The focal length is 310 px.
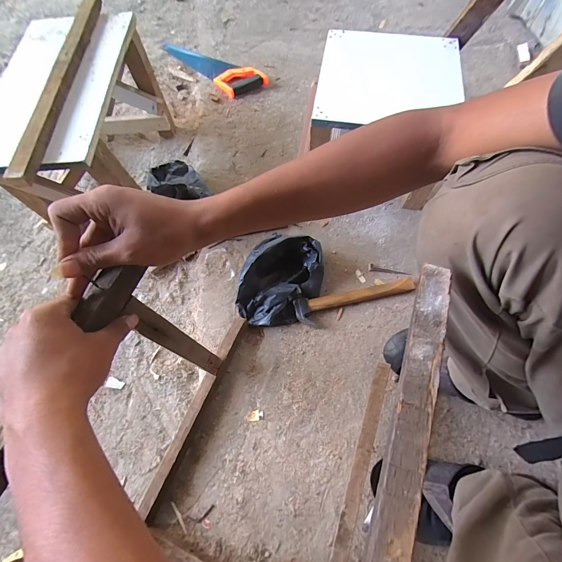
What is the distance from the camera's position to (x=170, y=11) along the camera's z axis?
1.114m

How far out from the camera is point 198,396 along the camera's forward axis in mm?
531

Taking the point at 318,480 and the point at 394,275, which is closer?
the point at 318,480

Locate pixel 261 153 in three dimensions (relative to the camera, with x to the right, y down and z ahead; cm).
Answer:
(-5.3, -33.7, 81.1)

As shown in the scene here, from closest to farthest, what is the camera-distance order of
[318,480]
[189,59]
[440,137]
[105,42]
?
[440,137]
[318,480]
[105,42]
[189,59]

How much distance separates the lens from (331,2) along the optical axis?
1098 millimetres

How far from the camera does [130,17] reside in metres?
0.636

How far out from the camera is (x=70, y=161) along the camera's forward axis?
483 mm

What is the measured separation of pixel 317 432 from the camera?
1.743ft

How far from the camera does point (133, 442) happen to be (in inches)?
20.92

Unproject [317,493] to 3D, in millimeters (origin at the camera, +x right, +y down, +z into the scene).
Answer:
(59, 340, 492)

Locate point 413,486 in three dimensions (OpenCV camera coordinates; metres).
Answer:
(0.079, 0.122, 0.182)

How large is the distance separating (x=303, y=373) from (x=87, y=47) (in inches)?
29.92

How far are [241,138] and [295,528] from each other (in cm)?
85.4

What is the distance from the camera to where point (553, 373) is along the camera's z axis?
29.3cm

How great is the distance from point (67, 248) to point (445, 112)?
35.2 centimetres

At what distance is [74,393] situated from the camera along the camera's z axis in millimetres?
217

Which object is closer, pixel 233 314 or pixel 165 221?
pixel 165 221

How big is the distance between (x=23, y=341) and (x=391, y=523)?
0.910 ft

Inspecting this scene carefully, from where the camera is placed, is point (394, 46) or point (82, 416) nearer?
point (82, 416)

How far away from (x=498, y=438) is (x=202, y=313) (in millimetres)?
575

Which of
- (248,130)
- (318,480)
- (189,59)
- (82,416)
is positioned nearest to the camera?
(82,416)

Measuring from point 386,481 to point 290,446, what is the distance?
0.377 meters
